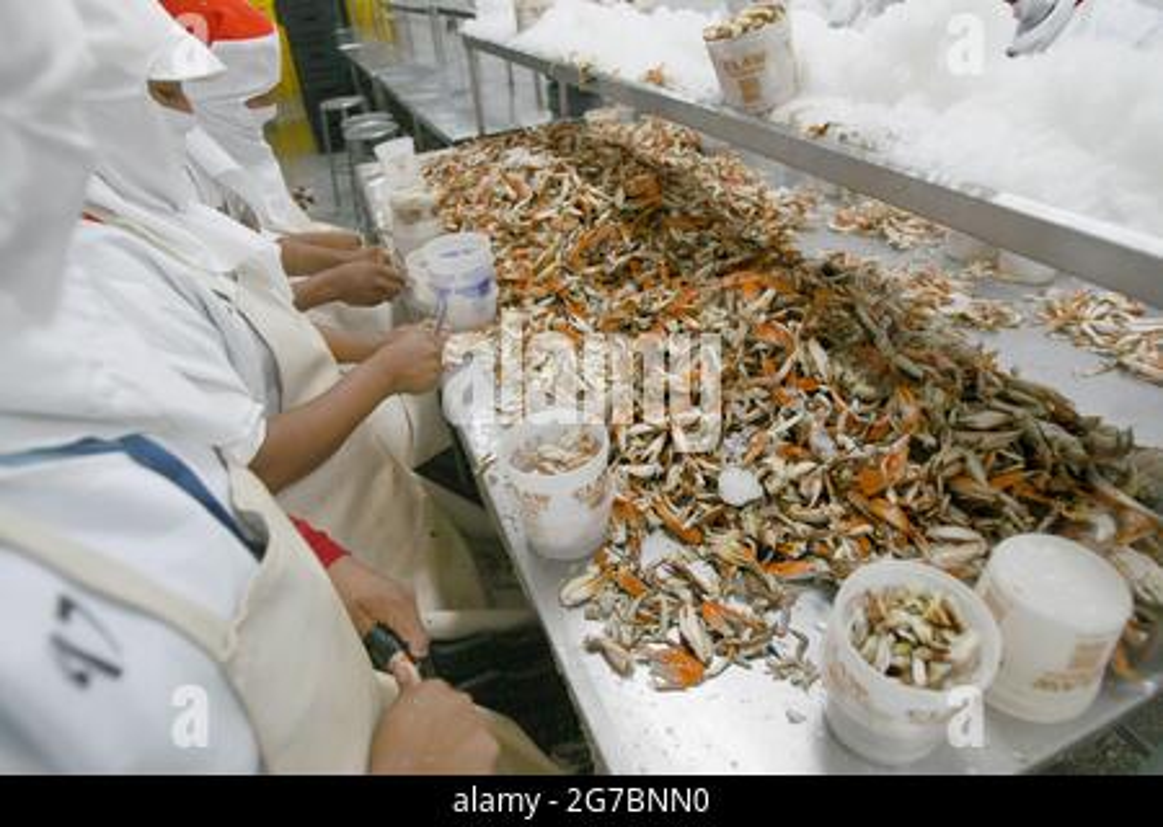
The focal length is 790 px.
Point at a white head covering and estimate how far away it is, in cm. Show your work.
Location: (246, 127)
Endpoints: (226, 42), (272, 231)
Span in pixels = sqrt((272 - 226)^2 + (231 - 42)^2) = 195 px
Physical span: about 37.6 cm
Distance from the camera = focal length * physical span / span in pixels = 790 * 37.6 / 195 = 152.3 cm
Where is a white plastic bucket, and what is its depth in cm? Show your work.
Location: (882, 696)
Endpoints: (869, 758), (929, 567)
Span in pixels = sqrt((929 - 869)^2 + (758 - 567)^2) = 200 px
Physical span: about 13.2 cm
Distance from the camera = focal length * physical span / span in pixels = 790 * 13.2 / 200 = 52.1 cm
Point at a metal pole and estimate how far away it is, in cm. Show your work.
Location: (476, 86)
Endpoints: (471, 45), (481, 135)
Span in pixels = sqrt((481 - 471)^2 + (135 - 45)^2) = 91 px
Physical span: about 23.2 cm
Distance from the camera = focal length * physical span / span in pixels = 790 * 23.2 / 91 = 201.4 cm
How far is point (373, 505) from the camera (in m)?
0.979
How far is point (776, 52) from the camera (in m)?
0.818
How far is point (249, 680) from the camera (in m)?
0.505
